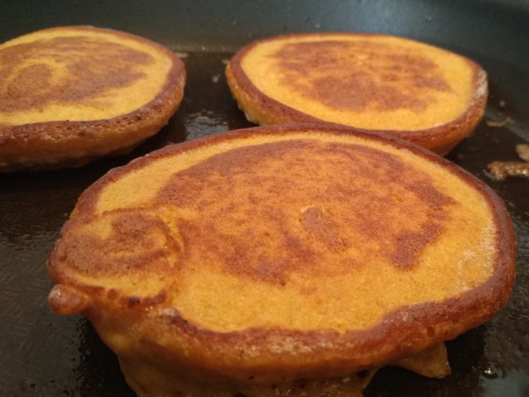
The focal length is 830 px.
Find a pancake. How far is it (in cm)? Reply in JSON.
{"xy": [282, 269], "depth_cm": 16.4}
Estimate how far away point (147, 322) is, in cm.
15.4
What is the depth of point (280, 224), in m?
0.174
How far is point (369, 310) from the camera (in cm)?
16.1
